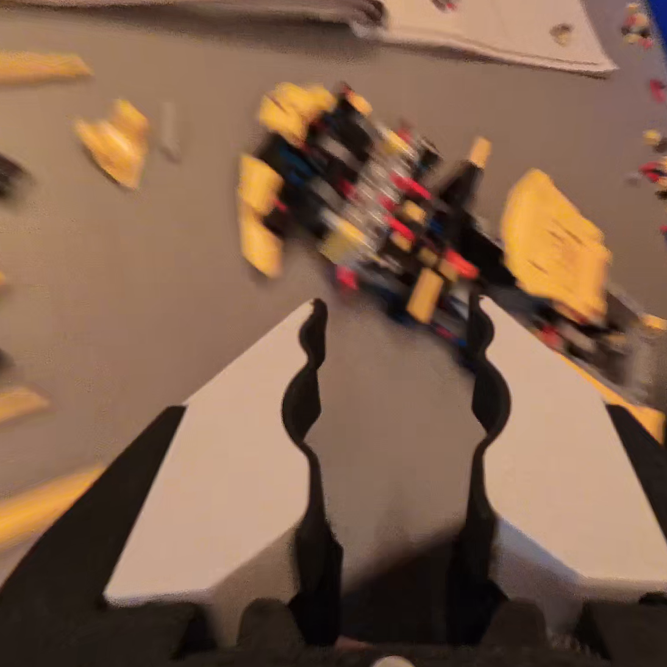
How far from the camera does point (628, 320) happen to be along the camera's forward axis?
27.3 centimetres

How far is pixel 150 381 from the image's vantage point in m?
0.195

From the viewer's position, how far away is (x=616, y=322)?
10.80 inches

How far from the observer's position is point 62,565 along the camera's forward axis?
0.231ft

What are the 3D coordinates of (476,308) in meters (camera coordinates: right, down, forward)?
(0.038, -0.006, 0.123)

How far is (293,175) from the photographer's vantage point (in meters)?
0.217

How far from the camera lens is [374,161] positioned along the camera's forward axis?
239 mm

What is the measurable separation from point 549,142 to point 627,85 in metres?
0.166

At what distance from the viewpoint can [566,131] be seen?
0.361 m

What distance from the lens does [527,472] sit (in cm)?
7.4

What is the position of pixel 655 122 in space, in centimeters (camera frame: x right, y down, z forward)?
(30.9, -20.1, 43.1)

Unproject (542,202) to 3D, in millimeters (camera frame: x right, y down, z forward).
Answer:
(100, -61, 219)

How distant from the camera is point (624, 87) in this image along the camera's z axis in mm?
421
